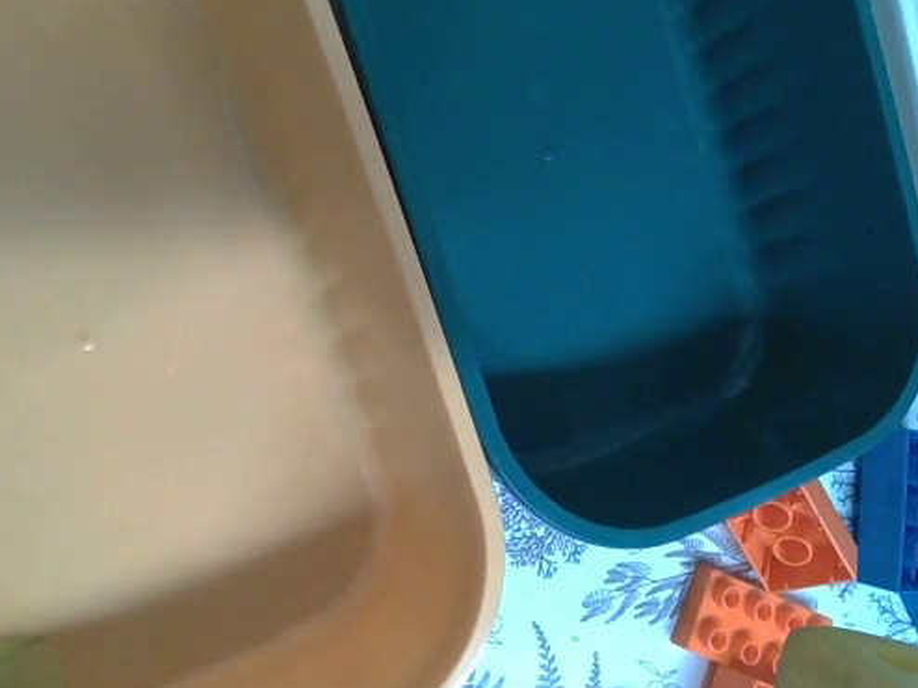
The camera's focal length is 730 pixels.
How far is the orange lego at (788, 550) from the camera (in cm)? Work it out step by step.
Real size ≈ 3.4 cm
Endpoints: (755, 566), (844, 525)
Size in pixels = √((844 - 755)² + (566 - 525)²) = 98 px
Distance from the camera = focal length × real size / size in pixels = 730 × 3.4 / 98 = 25.3 cm
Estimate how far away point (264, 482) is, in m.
0.225
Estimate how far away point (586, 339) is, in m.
0.261
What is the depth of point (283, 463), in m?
0.227
